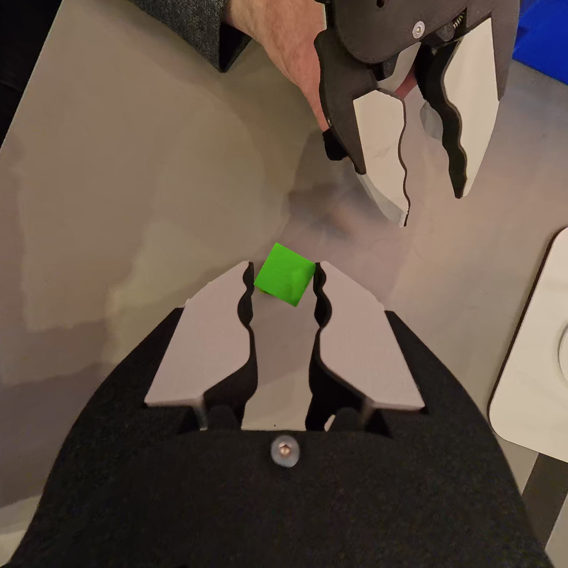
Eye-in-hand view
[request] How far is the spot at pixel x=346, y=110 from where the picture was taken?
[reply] 135 millimetres.
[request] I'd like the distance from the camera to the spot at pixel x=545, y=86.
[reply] 239 millimetres.
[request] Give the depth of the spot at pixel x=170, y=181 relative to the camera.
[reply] 216 millimetres.
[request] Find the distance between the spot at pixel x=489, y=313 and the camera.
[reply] 240 millimetres.
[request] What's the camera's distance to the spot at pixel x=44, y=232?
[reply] 208 millimetres.
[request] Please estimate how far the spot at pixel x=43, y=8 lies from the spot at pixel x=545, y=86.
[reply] 477 millimetres.
